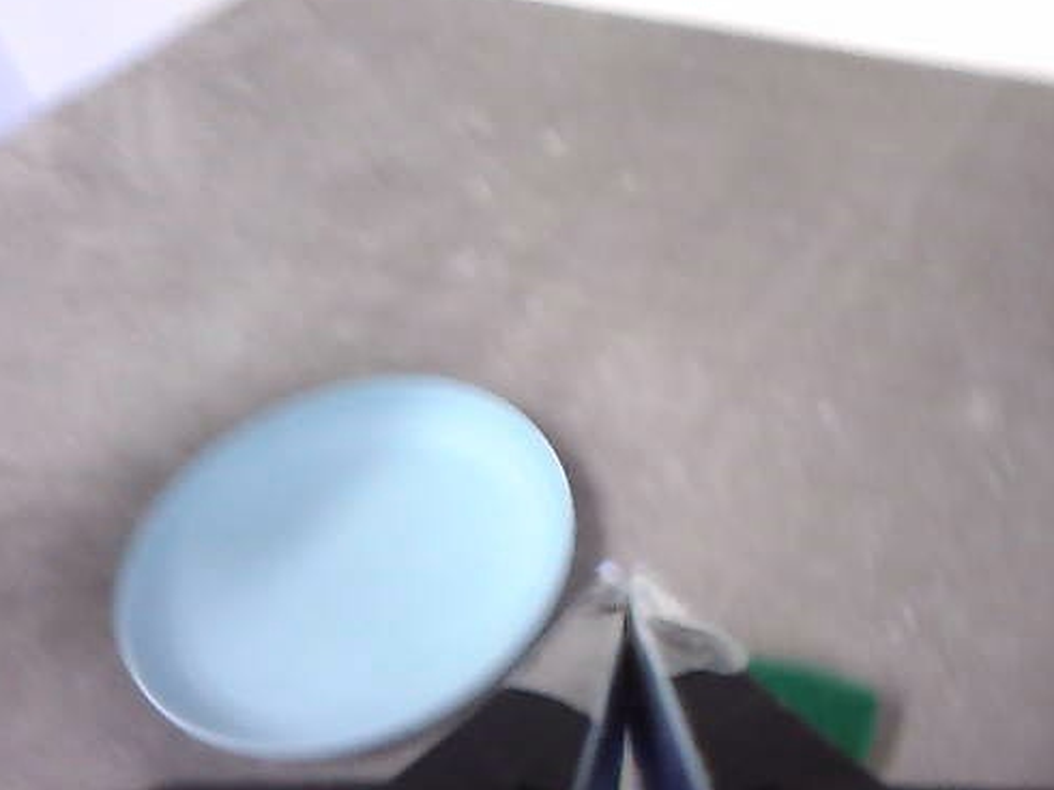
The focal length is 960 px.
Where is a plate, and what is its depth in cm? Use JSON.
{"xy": [350, 563], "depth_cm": 45.7}
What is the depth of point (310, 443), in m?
0.505
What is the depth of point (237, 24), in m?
0.895
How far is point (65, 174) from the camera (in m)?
0.736
